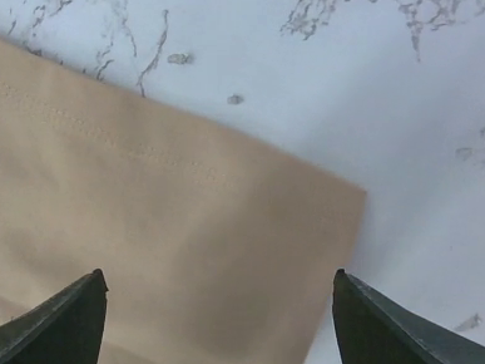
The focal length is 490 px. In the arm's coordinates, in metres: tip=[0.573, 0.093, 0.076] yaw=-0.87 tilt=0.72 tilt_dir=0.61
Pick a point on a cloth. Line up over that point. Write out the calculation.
Cloth: at (14, 175)
Going straight down, the gripper lands at: (208, 246)
Offset right in the picture ≈ -0.078 m
Offset up in the picture ≈ 0.030 m
Picture right, in the arm's axes = (cos(yaw), sin(yaw)) = (cos(-0.87), sin(-0.87)) = (0.645, -0.764)
Picture up, in the arm's axes = (-sin(yaw), cos(yaw)) = (0.764, 0.645)
Move = offset right × picture right + offset up × picture up = -0.078 × (0.645, -0.764) + 0.030 × (0.764, 0.645) = (-0.027, 0.079) m
Goal = tip + move = (0.573, 0.093) + (-0.027, 0.079) = (0.546, 0.172) m
Length of the move = √((-0.027)² + 0.079²) = 0.083 m
Lined up to begin with (within 0.02 m)? 0.083 ≥ 0.02, so no
